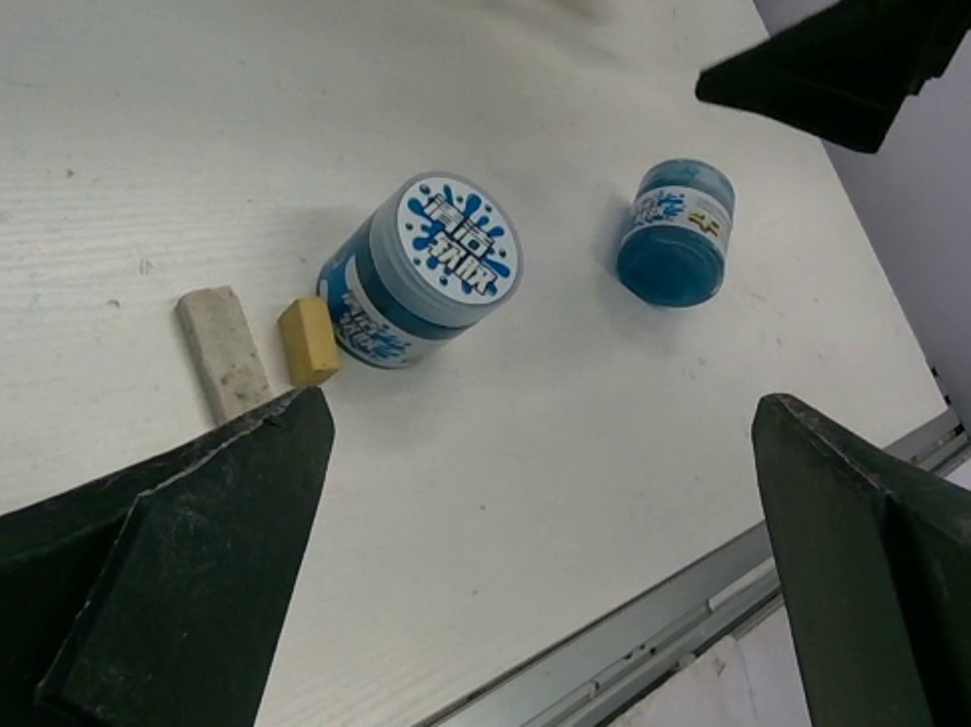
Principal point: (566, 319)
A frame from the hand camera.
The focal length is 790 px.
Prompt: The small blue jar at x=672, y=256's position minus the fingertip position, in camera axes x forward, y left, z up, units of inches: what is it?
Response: 12.3, -2.7, 2.1

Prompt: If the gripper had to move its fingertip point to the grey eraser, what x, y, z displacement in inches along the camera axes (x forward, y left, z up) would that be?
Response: 6.1, 5.2, 0.8

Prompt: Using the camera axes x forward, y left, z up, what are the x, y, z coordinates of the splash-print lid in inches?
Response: 12.5, 1.9, 1.2

